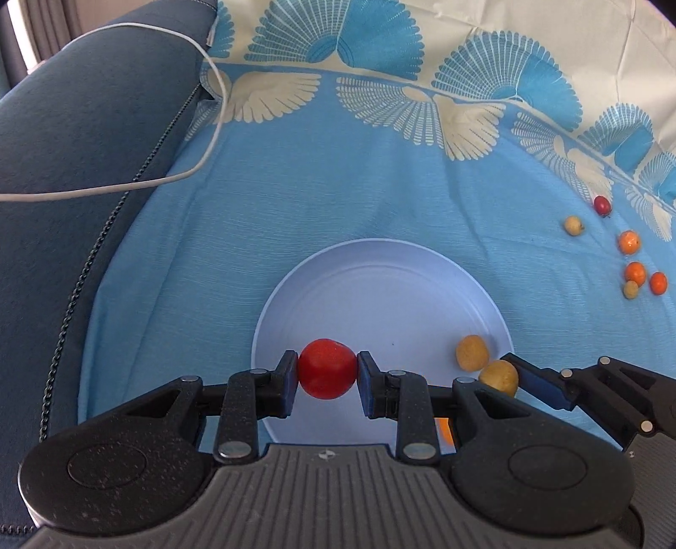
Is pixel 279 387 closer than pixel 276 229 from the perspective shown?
Yes

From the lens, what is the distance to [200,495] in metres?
0.05

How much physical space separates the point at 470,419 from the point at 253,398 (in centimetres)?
5.9

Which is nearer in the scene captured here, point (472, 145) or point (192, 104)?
point (192, 104)

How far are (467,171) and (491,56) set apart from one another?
0.23 metres

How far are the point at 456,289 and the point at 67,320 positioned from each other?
29.9 cm

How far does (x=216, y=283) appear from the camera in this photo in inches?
9.19

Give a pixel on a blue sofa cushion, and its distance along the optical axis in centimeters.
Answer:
(85, 148), 16.5 centimeters

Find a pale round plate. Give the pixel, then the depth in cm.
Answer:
(380, 245), 24.0 cm

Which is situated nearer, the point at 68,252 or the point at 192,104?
the point at 68,252

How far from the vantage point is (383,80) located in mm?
389

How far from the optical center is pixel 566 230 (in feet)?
1.01

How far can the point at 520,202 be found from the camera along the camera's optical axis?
1.051 ft

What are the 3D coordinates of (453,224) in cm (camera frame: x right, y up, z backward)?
(12.2, 5.7, -28.9)

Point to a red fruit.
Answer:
(326, 368)

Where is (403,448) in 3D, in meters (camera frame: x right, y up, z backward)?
(0.016, -0.037, -0.062)

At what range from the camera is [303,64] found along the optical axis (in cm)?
37.5

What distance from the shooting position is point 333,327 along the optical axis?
0.724ft

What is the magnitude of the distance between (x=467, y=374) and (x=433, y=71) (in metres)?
0.42

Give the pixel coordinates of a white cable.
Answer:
(204, 158)

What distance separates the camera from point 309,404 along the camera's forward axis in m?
0.19

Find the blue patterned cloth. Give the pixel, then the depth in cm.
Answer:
[338,190], 29.0 cm
